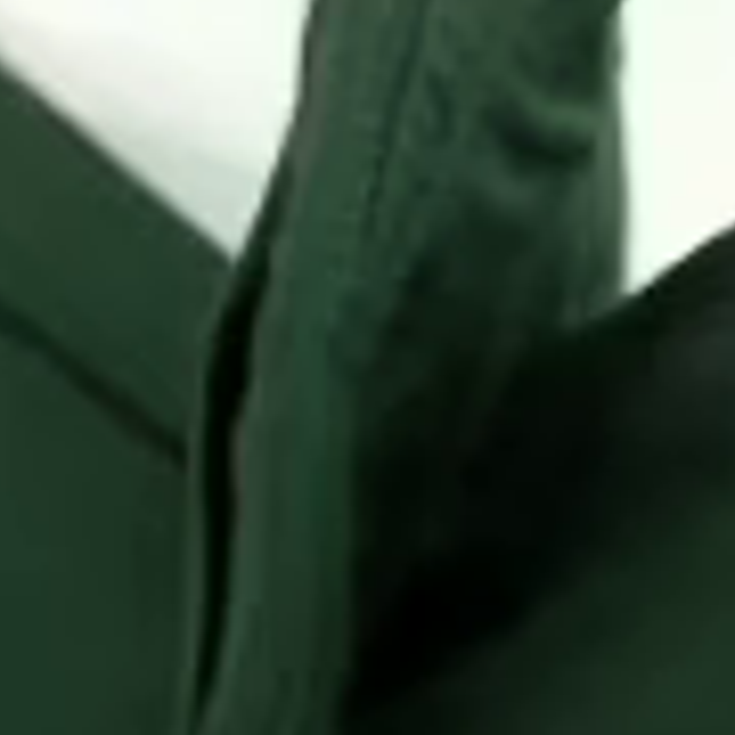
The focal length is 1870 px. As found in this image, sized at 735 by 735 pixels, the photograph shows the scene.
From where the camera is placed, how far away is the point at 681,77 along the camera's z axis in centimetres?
38.7

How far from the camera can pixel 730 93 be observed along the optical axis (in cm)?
38.6

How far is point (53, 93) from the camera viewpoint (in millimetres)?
400

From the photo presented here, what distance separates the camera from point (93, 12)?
0.402 m

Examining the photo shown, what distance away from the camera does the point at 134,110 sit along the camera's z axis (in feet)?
1.303
